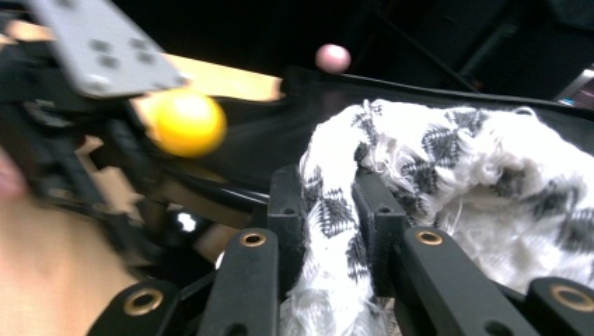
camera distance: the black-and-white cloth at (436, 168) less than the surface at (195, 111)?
yes
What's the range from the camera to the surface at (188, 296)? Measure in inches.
2.5 in
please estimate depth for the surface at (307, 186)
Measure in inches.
3.4 in
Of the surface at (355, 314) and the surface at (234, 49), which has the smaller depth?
the surface at (355, 314)
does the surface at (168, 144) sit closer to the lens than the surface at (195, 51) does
yes
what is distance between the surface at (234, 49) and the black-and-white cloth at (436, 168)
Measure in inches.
50.2 in
